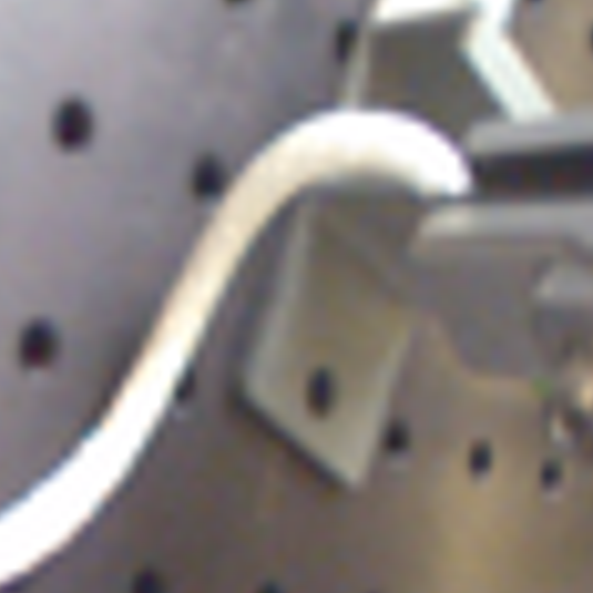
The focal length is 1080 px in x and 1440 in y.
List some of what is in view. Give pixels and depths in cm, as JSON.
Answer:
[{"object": "fixture", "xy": [414, 66], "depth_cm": 18.0}]

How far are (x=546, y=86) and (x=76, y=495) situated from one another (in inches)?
4.93

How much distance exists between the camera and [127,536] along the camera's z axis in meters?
0.16

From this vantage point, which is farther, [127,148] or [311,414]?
[311,414]

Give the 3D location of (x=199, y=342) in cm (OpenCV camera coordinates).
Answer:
(-1.5, 0.5, 16.9)

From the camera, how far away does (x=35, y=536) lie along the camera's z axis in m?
0.15

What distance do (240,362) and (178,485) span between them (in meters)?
0.02

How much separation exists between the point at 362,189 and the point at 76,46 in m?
0.05

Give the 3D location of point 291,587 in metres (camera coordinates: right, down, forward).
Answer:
(-0.001, 0.038, 0.184)

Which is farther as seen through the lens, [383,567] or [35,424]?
[383,567]

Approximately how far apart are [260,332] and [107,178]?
3.3 centimetres

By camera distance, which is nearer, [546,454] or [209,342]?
[209,342]

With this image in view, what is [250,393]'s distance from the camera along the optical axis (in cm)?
17.3

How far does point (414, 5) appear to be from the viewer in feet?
0.63

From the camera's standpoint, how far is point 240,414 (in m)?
0.17

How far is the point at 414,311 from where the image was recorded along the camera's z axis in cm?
19.4

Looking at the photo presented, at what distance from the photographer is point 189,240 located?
0.17 m

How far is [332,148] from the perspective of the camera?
0.14 metres
